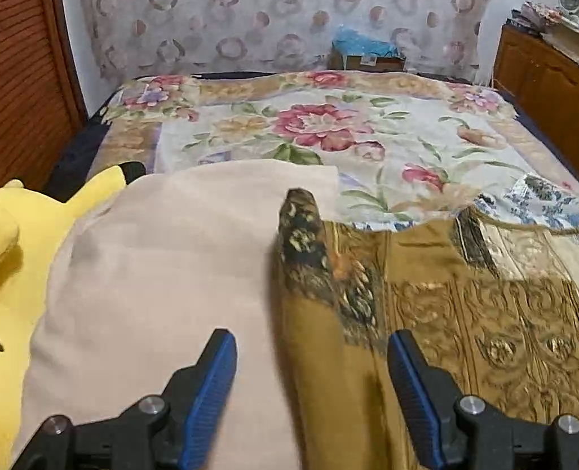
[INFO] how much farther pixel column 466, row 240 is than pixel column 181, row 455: 140 millimeters.
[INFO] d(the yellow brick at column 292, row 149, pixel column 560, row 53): Not in the image.
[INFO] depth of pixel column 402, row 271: 181 millimeters.
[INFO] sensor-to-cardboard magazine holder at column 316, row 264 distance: Cardboard magazine holder not visible.
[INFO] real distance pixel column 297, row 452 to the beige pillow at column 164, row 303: 83 millimeters.
